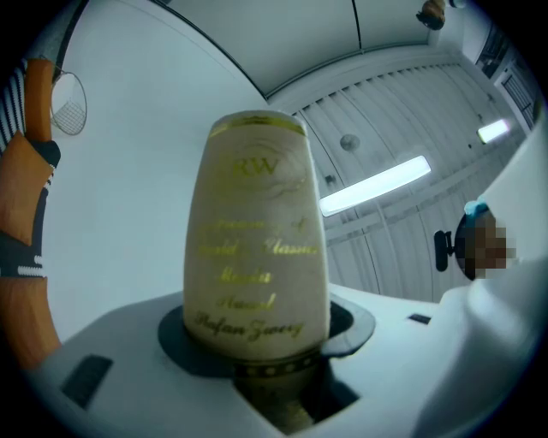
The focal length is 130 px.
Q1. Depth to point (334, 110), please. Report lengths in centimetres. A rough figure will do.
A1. 145 cm

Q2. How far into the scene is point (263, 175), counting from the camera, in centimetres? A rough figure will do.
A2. 6 cm

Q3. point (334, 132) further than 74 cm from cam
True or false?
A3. True

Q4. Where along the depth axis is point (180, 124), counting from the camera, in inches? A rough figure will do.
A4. 49 in

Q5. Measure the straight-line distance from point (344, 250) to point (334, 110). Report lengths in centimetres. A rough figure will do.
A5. 193 cm

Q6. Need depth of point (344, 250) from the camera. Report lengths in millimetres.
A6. 1408 mm

